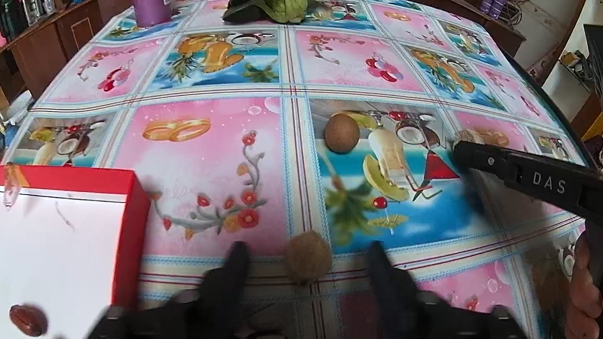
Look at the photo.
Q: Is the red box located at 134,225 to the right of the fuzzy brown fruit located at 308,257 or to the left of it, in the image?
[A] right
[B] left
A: B
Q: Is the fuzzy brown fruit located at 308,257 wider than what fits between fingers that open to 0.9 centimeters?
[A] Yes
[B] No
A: A
